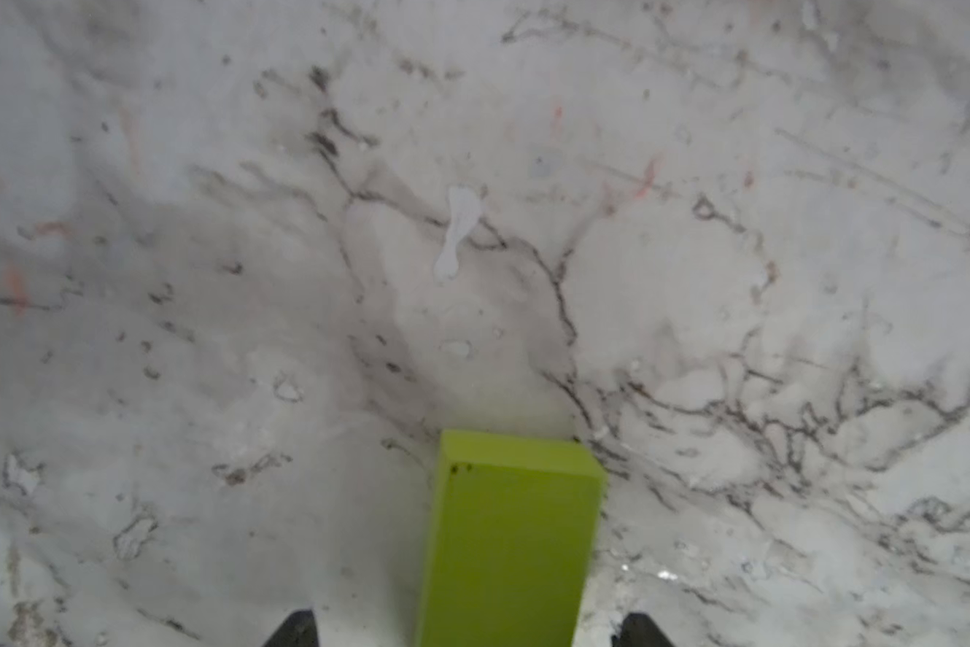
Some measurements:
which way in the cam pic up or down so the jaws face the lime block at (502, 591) Up.
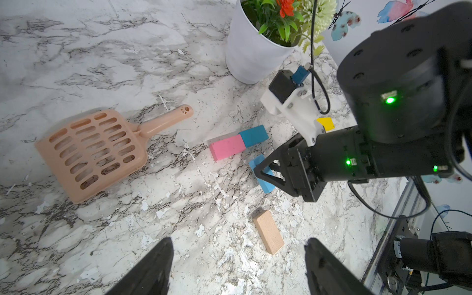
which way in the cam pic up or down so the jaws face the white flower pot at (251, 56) Up.
